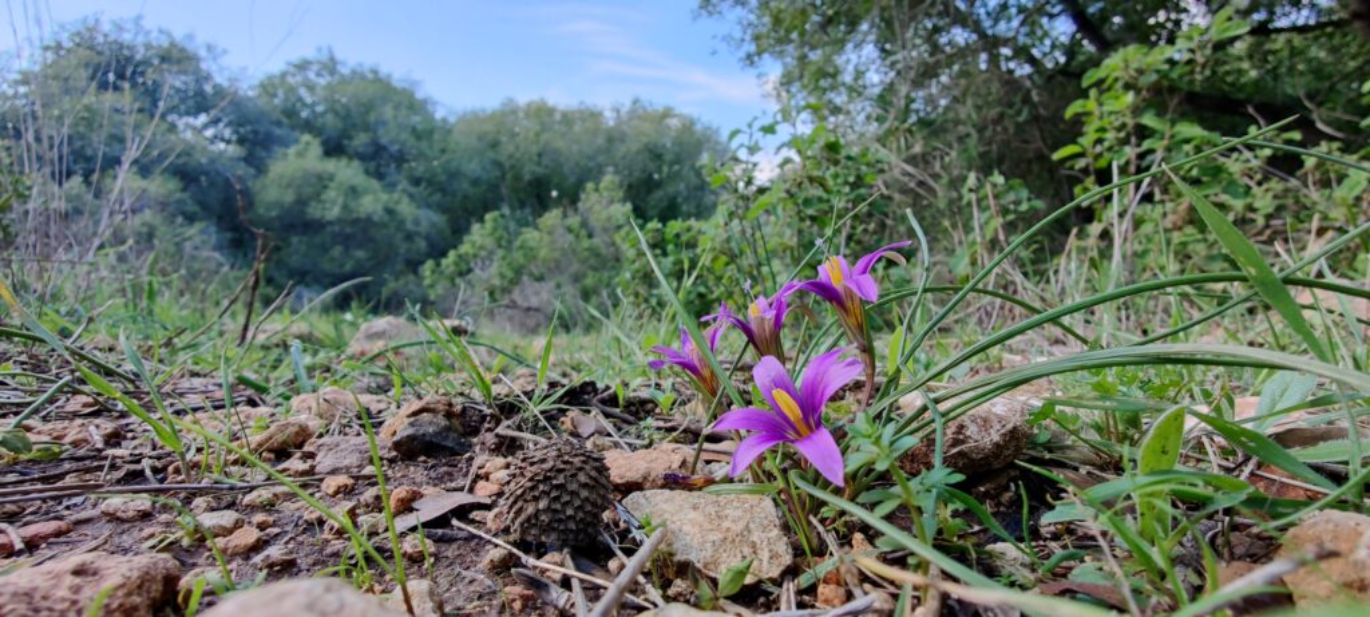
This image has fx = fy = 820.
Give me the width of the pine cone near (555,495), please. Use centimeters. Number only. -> 2.8
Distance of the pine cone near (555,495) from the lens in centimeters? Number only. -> 20.0
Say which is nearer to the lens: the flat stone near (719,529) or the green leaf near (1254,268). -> green leaf
